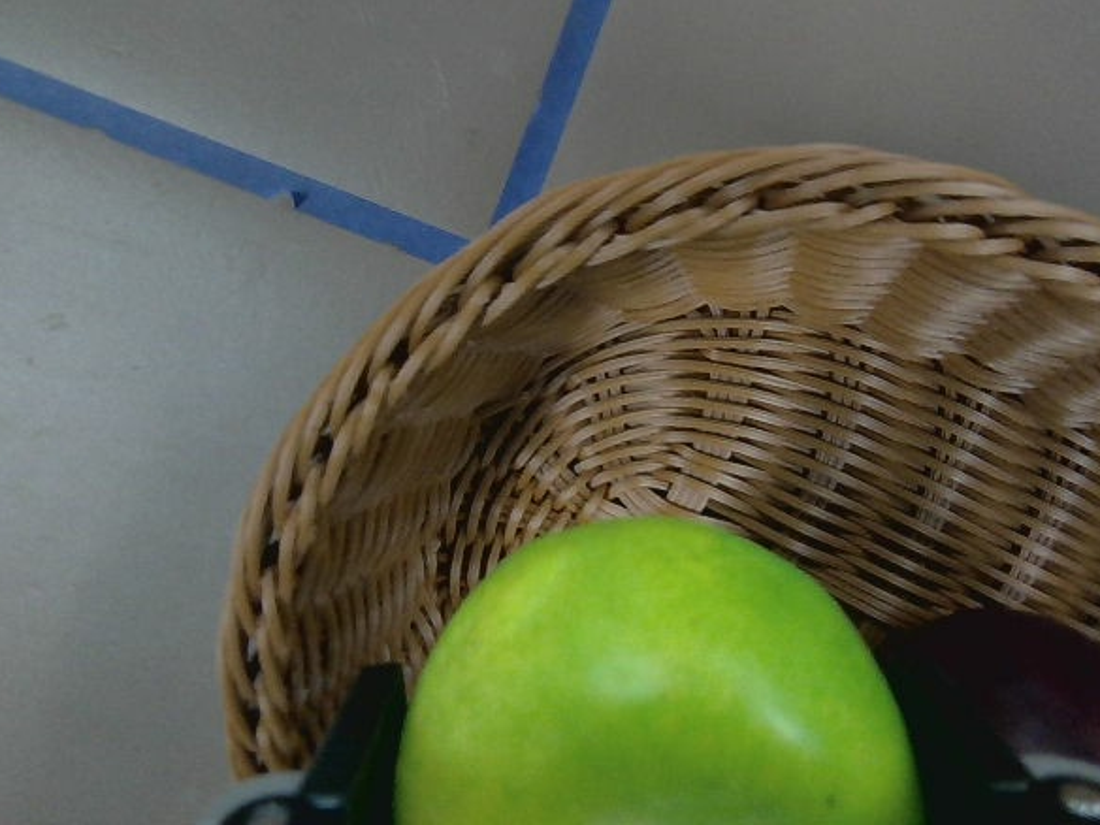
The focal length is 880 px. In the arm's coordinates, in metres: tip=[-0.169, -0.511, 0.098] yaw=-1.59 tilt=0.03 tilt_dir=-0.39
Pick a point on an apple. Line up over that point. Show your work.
Apple: at (650, 669)
Going straight down, the gripper lands at: (640, 688)
Gap right in the picture ≈ 0.000 m
Gap up in the picture ≈ 0.010 m
Picture right, in the arm's axes = (cos(yaw), sin(yaw)) = (cos(-1.59), sin(-1.59)) = (-0.019, -1.000)
Picture up, in the arm's axes = (-sin(yaw), cos(yaw)) = (1.000, -0.019)
Move = gap right × picture right + gap up × picture up = 0.000 × (-0.019, -1.000) + 0.010 × (1.000, -0.019) = (0.010, 0.000) m
Goal = tip + move = (-0.169, -0.511) + (0.010, 0.000) = (-0.159, -0.511) m
Distance to move = √(0.010² + 0.000²) = 0.010 m
Lined up to begin with (within 0.02 m)? 0.010 < 0.02, so yes
